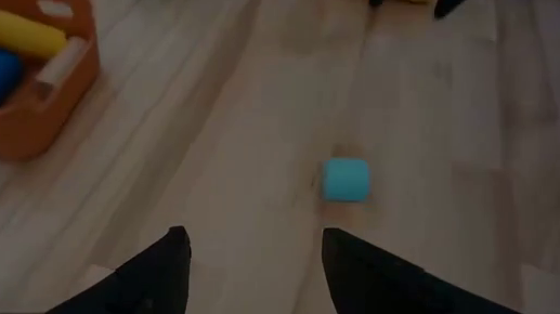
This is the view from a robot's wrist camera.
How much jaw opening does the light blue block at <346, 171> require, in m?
0.033 m.
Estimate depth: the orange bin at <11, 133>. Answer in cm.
24.6 cm.
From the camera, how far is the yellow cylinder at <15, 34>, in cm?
29.5 cm.
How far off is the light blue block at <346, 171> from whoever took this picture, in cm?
25.4 cm.
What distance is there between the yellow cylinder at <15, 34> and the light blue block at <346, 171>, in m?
0.294 m.
